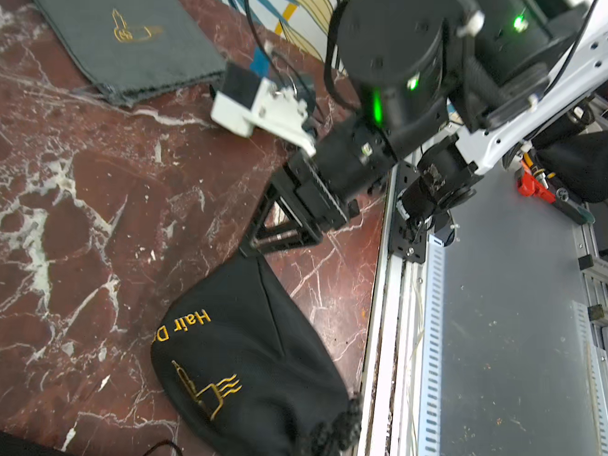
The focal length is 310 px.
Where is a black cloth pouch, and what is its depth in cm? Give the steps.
Position in the image: (246, 372)
Edge pixels: (219, 454), (339, 375)
Size in the image = √((339 − 219)² + (454 − 375)²) = 144 px
Actual size ≈ 14.7 cm
Distance from the camera = focal length × actual size / size in the image = 310 × 14.7 / 144 = 31.6 cm
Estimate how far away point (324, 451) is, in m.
0.08
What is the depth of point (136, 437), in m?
0.32
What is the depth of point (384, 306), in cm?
49.2
